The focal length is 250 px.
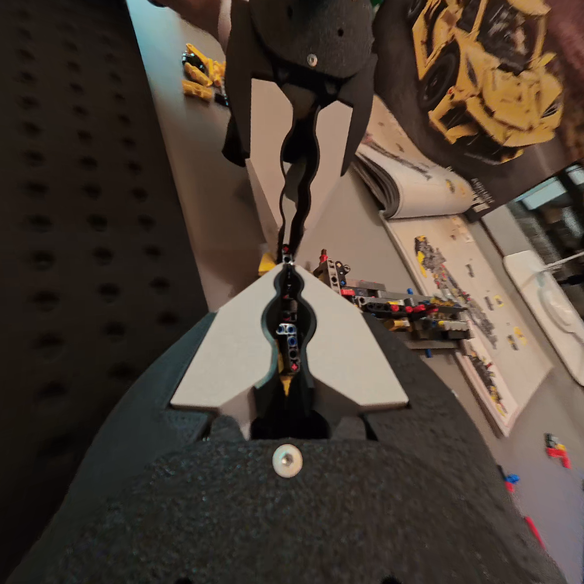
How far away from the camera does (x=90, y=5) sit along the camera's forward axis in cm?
19.9

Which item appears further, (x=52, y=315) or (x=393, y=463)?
(x=52, y=315)

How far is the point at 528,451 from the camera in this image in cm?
25.7

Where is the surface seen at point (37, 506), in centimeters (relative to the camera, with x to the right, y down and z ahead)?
(-9.3, 7.9, 9.0)

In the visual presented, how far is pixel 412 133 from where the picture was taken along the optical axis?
432 mm

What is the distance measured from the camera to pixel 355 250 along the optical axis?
10.25 inches

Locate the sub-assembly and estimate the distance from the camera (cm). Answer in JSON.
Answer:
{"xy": [289, 341], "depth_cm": 15.8}

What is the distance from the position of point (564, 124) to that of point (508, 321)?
258 mm

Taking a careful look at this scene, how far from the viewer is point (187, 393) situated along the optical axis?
0.219 feet

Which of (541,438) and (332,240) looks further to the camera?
(541,438)

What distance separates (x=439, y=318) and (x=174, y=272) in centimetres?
23.9

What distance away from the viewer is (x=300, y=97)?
0.16 meters

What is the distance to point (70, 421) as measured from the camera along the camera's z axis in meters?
0.10

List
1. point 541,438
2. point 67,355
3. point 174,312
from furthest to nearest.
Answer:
point 541,438
point 174,312
point 67,355

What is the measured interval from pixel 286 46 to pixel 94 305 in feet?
0.56

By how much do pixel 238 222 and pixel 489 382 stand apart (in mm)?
312

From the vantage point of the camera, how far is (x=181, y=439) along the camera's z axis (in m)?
0.06

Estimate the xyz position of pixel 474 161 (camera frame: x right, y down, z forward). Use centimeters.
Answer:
(28.6, -20.5, 38.5)
